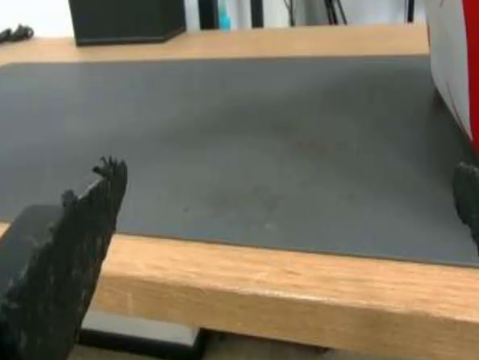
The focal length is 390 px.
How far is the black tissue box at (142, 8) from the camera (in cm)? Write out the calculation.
Physical size ≈ 22.9 cm
Endpoints: (71, 16), (183, 5)
Size in pixels = √((183 - 71)² + (16 - 5)²) = 113 px
Depth = focal length · physical size / size in pixels = 390 · 22.9 / 113 = 79.0 cm
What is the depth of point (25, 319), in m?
0.08
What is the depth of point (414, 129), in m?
0.36
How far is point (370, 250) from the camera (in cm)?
24.6
